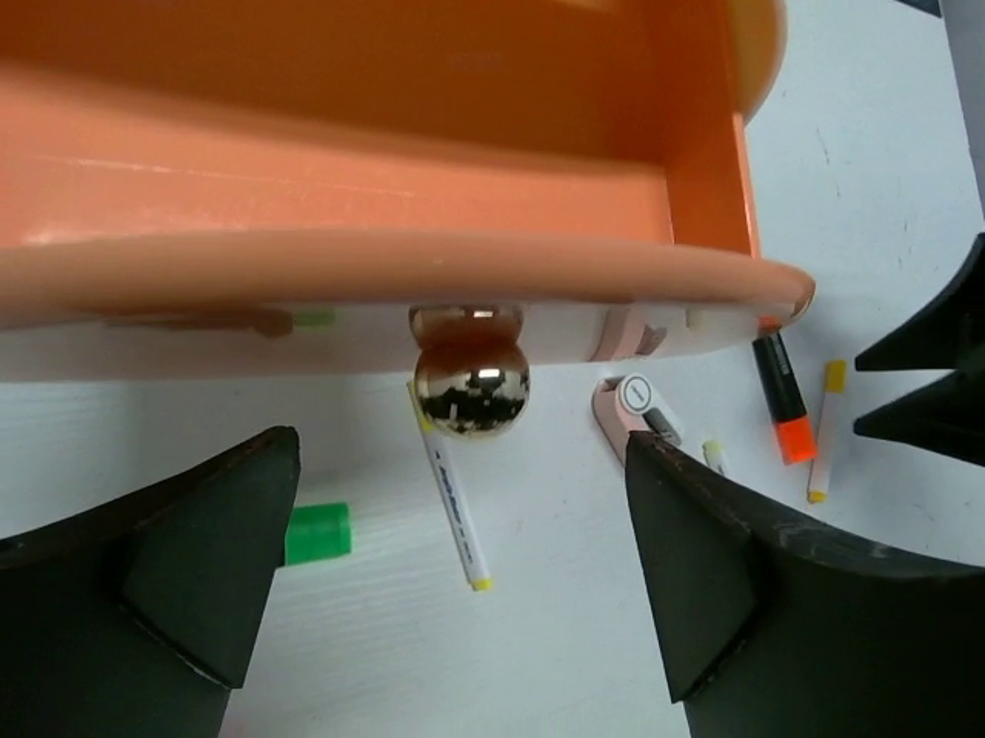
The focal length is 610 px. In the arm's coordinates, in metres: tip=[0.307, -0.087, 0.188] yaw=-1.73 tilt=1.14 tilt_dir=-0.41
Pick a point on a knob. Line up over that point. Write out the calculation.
Knob: at (471, 380)
Where the gripper would land: (304, 465)
Offset right in the image: about -0.016 m (measured parallel to the ground, though from here the point appears right of the landing spot)
Offset up in the image: about 0.009 m
Image right, in the arm's axes = (cos(yaw), sin(yaw)) = (cos(-1.73), sin(-1.73)) = (-0.159, -0.987)
Image up, in the arm's axes = (-sin(yaw), cos(yaw)) = (0.987, -0.159)
Move = offset right * image right + offset up * image up = -0.016 * (-0.159, -0.987) + 0.009 * (0.987, -0.159) = (0.011, 0.014) m
New position = tip + move = (0.307, -0.087) + (0.011, 0.014) = (0.318, -0.073) m
Distance to move = sqrt(0.011^2 + 0.014^2) = 0.018 m
Lined up already (within 0.02 m)? 0.018 < 0.02, so yes
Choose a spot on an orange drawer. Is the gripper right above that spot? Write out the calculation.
Orange drawer: at (385, 169)
Where the gripper would land: (304, 465)
Offset right in the image: about -0.022 m (measured parallel to the ground, though from here the point appears right of the landing spot)
Offset up in the image: about 0.066 m
Image right, in the arm's axes = (cos(yaw), sin(yaw)) = (cos(-1.73), sin(-1.73)) = (-0.159, -0.987)
Image up, in the arm's axes = (-sin(yaw), cos(yaw)) = (0.987, -0.159)
Move = offset right * image right + offset up * image up = -0.022 * (-0.159, -0.987) + 0.066 * (0.987, -0.159) = (0.069, 0.011) m
New position = tip + move = (0.307, -0.087) + (0.069, 0.011) = (0.376, -0.076) m
Distance to move = sqrt(0.069^2 + 0.011^2) = 0.070 m
Lined up (within 0.02 m)? 0.070 >= 0.02, so no
